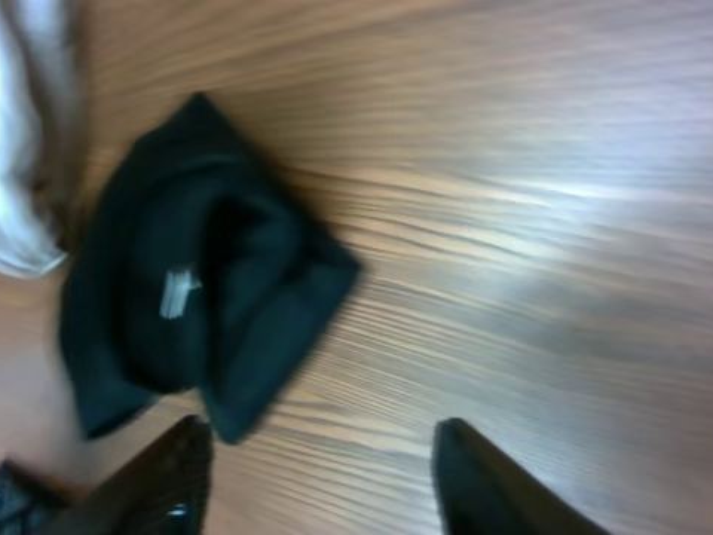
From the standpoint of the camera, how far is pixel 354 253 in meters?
0.323

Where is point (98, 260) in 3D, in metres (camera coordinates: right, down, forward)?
(-0.195, -0.005, 0.349)

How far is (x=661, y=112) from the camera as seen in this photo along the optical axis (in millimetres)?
245

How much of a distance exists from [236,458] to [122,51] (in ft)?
1.178

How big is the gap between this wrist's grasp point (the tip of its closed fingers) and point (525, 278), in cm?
21.2

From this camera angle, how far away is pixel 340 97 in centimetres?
31.8

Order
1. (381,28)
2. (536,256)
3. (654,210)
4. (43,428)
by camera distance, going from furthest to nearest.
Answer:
(43,428) > (381,28) > (536,256) > (654,210)

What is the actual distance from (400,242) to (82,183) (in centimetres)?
32.2

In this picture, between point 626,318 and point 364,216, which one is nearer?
point 626,318

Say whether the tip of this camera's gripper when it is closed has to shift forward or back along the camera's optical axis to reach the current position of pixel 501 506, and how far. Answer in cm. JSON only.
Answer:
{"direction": "back", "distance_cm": 3.1}

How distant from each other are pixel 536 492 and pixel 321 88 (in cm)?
30.3

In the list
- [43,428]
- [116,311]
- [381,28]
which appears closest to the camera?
[381,28]

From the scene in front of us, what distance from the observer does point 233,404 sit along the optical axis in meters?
0.347

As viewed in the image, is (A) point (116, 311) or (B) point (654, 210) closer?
(B) point (654, 210)

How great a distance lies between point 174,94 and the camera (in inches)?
14.98

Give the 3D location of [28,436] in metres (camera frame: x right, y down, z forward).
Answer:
(-0.370, 0.191, 0.514)

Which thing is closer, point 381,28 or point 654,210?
point 654,210

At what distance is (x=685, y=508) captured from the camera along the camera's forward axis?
0.837ft

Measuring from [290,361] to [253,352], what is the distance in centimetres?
2.9

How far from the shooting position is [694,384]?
0.249m

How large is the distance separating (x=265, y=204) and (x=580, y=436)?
0.751ft

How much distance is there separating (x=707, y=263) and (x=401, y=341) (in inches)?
6.47

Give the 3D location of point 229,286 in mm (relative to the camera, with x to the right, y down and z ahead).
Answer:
(-87, 13, 324)

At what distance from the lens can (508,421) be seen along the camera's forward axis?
0.289 metres

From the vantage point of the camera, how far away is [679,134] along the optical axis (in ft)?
0.797

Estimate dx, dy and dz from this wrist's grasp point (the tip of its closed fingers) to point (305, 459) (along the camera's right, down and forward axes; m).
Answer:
(-0.031, 0.107, 0.259)

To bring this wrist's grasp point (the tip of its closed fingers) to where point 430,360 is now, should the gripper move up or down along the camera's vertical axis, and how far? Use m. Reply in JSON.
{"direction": "down", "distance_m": 0.024}
